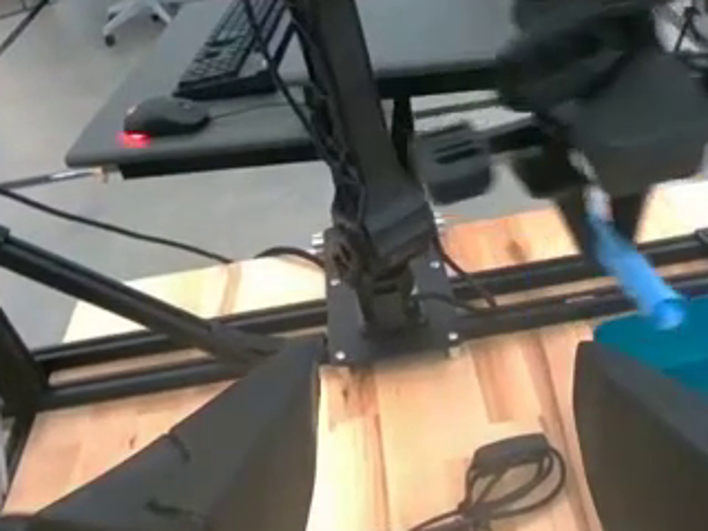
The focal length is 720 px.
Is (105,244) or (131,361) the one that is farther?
(105,244)

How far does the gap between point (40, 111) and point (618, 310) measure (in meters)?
3.34

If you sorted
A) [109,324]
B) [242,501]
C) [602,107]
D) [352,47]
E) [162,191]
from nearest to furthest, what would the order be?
[242,501], [602,107], [352,47], [109,324], [162,191]

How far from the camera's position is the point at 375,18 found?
992 mm

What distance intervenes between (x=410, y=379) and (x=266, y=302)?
203 millimetres

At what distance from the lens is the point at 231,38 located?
1158mm

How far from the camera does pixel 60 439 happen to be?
690mm

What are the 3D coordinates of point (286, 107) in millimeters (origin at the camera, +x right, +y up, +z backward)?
(-91, 217, -984)

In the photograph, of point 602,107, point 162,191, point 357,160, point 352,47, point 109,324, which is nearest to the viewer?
point 602,107

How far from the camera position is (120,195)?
2708 millimetres

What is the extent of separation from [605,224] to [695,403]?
31.6cm

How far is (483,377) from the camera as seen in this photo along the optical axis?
2.157ft

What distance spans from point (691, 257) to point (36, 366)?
26.33 inches

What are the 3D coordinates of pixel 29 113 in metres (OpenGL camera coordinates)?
(-1.530, 0.719, -3.427)

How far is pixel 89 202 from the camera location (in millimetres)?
2704

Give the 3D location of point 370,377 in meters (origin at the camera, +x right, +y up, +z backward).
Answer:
(0.017, -0.106, -0.683)

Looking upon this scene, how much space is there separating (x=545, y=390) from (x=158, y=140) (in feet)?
2.04

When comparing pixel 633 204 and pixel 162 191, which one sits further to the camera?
pixel 162 191

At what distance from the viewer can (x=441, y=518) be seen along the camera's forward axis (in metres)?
0.54

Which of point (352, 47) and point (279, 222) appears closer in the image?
point (352, 47)

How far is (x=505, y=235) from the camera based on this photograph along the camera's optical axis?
0.80 m

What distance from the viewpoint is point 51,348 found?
30.16 inches

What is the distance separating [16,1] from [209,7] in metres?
4.29
